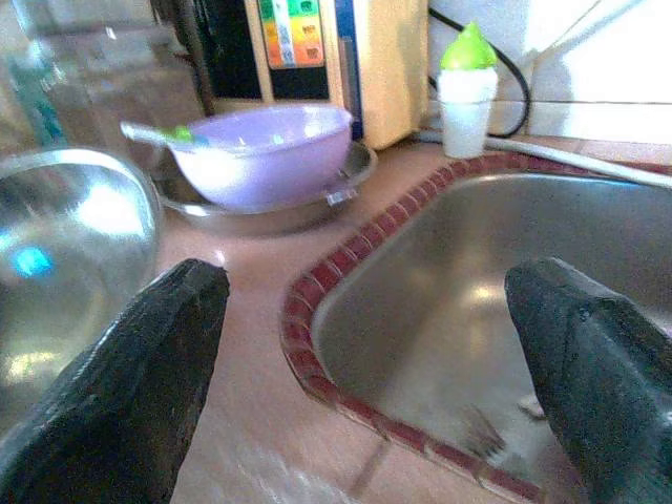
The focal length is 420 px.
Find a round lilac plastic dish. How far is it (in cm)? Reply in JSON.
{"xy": [271, 156], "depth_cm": 27.7}
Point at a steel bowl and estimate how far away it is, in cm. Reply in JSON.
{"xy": [80, 210], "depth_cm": 21.5}
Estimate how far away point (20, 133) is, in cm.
56.6
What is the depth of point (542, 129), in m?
0.439
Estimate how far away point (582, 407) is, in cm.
7.1
